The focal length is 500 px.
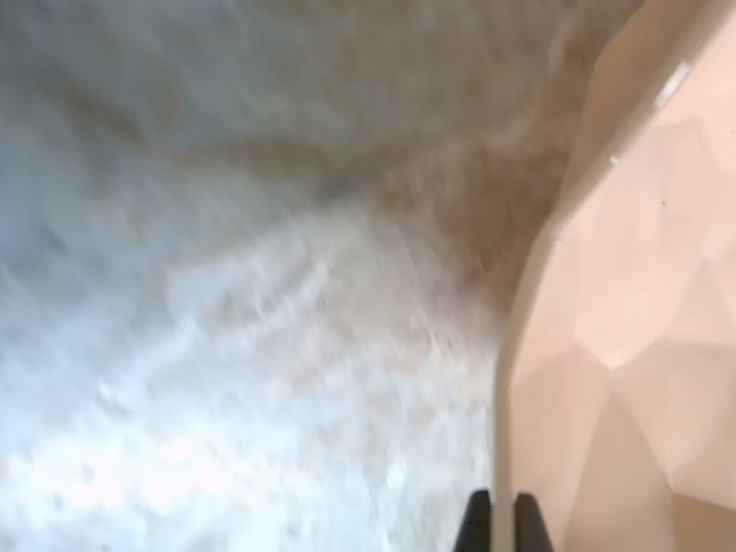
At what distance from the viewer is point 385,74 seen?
12.1cm

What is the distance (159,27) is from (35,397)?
0.07 metres

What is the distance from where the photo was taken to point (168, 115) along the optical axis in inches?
4.24

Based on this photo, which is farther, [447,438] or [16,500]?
[447,438]

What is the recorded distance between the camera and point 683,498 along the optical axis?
0.593 feet

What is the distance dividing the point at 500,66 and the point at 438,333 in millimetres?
76

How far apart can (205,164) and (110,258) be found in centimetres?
2.4

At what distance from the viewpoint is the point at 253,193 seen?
12.0 cm

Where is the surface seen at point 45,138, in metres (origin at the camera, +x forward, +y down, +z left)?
(0.103, -0.023, 0.054)

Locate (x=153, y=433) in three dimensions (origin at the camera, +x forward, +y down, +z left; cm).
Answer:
(13.1, 3.2, 4.5)

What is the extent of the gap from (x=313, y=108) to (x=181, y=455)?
3.21 inches

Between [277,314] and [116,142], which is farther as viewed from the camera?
[277,314]

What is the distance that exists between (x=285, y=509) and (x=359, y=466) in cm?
2.2

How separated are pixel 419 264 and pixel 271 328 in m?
0.04

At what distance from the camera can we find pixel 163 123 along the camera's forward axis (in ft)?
0.35

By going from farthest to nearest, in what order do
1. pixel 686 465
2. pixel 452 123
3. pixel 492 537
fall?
pixel 686 465
pixel 452 123
pixel 492 537

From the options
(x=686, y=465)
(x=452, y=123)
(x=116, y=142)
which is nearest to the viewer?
(x=116, y=142)

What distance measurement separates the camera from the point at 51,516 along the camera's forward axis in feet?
0.42

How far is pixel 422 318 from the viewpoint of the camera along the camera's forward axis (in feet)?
0.50

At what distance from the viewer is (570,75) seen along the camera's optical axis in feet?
0.47

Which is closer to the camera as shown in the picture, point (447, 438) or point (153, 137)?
point (153, 137)

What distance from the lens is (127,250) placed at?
0.12 m

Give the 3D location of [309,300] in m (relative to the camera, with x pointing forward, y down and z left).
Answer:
(0.135, 0.005, 0.013)
